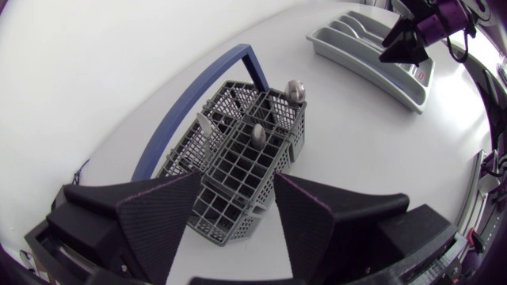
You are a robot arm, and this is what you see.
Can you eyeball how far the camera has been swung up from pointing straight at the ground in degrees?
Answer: Around 30 deg.
